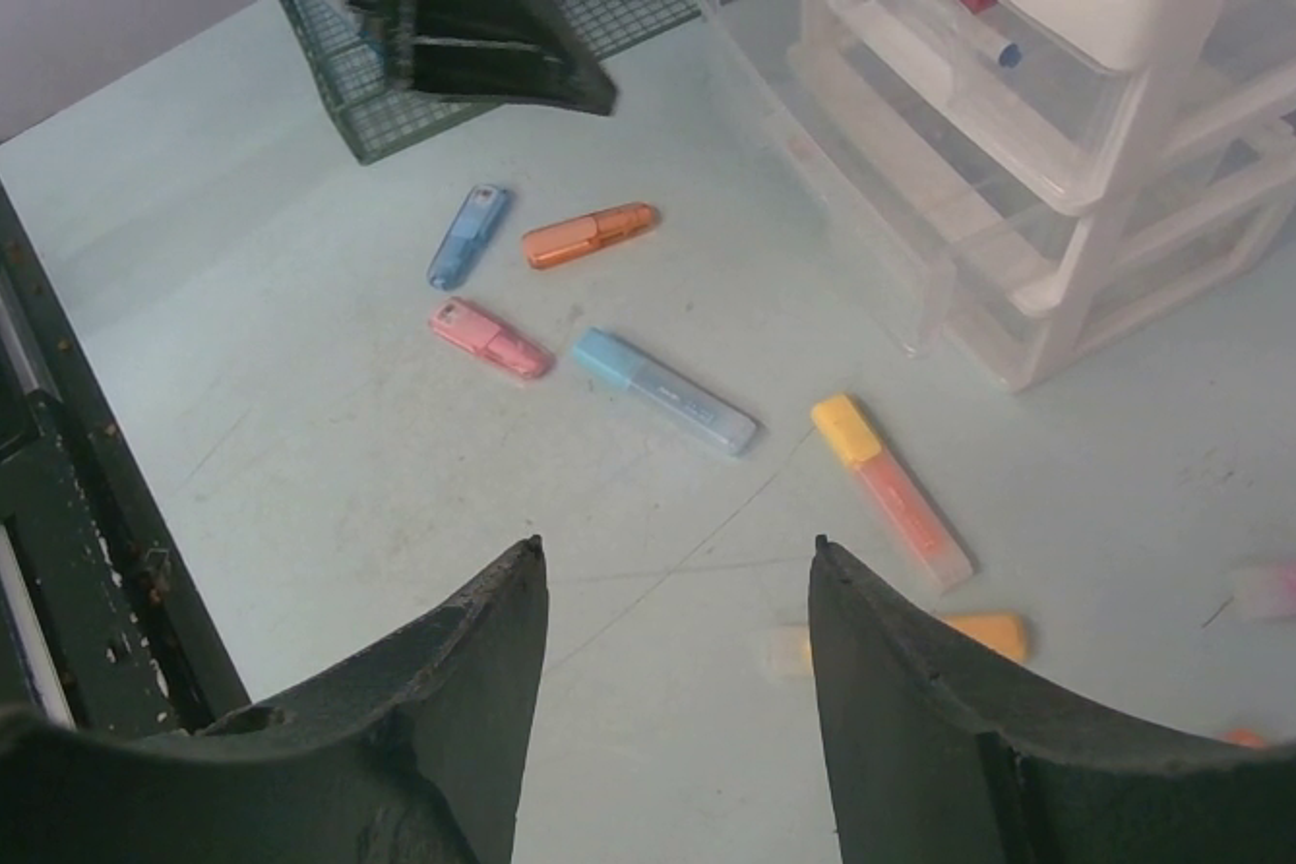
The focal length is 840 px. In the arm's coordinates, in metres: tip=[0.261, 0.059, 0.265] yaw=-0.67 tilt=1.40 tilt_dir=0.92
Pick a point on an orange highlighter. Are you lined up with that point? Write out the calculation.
Orange highlighter: at (863, 454)
Going straight down, the gripper lands at: (757, 782)
Offset right in the image ≈ 0.061 m
Offset up in the image ≈ 0.153 m
Image right, in the arm's axes = (cos(yaw), sin(yaw)) = (cos(-0.67), sin(-0.67)) = (0.784, -0.621)
Image up, in the arm's axes = (-sin(yaw), cos(yaw)) = (0.621, 0.784)
Move = offset right * image right + offset up * image up = 0.061 * (0.784, -0.621) + 0.153 * (0.621, 0.784) = (0.143, 0.082) m
Goal = tip + move = (0.261, 0.059) + (0.143, 0.082) = (0.404, 0.141) m
Length of the move = sqrt(0.143^2 + 0.082^2) = 0.165 m
Lined up (within 0.02 m)? 0.165 >= 0.02, so no
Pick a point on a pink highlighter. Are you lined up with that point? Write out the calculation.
Pink highlighter: at (463, 324)
Going straight down, the gripper lands at: (757, 782)
Offset right in the image ≈ -0.164 m
Offset up in the image ≈ 0.264 m
Image right, in the arm's axes = (cos(yaw), sin(yaw)) = (cos(-0.67), sin(-0.67)) = (0.784, -0.621)
Image up, in the arm's axes = (-sin(yaw), cos(yaw)) = (0.621, 0.784)
Move = offset right * image right + offset up * image up = -0.164 * (0.784, -0.621) + 0.264 * (0.621, 0.784) = (0.035, 0.309) m
Goal = tip + move = (0.261, 0.059) + (0.035, 0.309) = (0.296, 0.368) m
Length of the move = sqrt(0.035^2 + 0.309^2) = 0.311 m
Lined up (within 0.02 m)? 0.311 >= 0.02, so no
